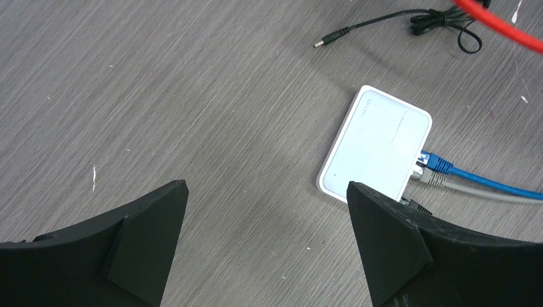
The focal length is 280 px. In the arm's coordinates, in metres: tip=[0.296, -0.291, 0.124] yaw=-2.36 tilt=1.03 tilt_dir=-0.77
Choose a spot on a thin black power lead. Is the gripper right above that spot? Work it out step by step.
Thin black power lead: at (451, 18)
Going straight down, the gripper lands at: (271, 192)
Gap right in the image ≈ 0.175 m
Gap up in the image ≈ 0.164 m
Image right, in the arm's axes = (cos(yaw), sin(yaw)) = (cos(-2.36), sin(-2.36)) = (-0.710, -0.704)
Image up, in the arm's axes = (-sin(yaw), cos(yaw)) = (0.704, -0.710)
Move = gap right × image right + gap up × image up = 0.175 × (-0.710, -0.704) + 0.164 × (0.704, -0.710) = (-0.009, -0.240) m
Target = tip + move = (0.296, -0.291) + (-0.009, -0.240) = (0.287, -0.531) m
Distance to move = √((-0.009)² + (-0.240)²) = 0.240 m
Lined up (within 0.02 m)? 0.240 ≥ 0.02, so no
